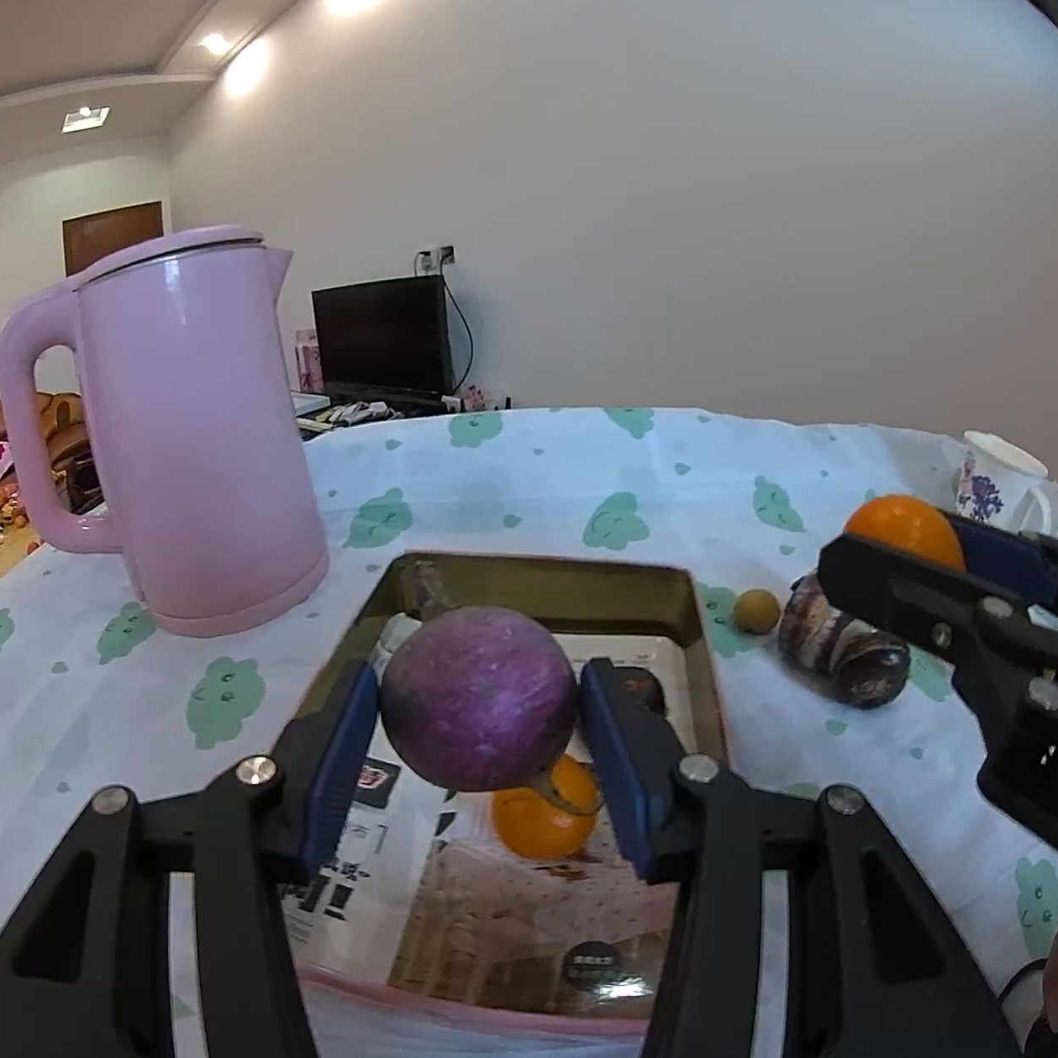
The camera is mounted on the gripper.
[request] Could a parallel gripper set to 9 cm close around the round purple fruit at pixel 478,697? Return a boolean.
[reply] True
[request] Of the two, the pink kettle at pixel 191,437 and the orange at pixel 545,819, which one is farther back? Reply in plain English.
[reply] The pink kettle.
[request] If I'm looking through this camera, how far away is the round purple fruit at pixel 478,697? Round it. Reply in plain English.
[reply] Somewhere near 10 cm.
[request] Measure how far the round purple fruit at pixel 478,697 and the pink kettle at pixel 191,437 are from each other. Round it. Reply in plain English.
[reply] ~22 cm
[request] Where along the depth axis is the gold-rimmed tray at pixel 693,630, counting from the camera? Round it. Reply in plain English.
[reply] It's roughly 21 cm from the lens.
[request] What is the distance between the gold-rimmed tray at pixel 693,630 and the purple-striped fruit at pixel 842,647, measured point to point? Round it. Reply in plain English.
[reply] 8 cm or so.
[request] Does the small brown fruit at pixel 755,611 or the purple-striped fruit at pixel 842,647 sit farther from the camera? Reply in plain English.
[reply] The small brown fruit is deeper.
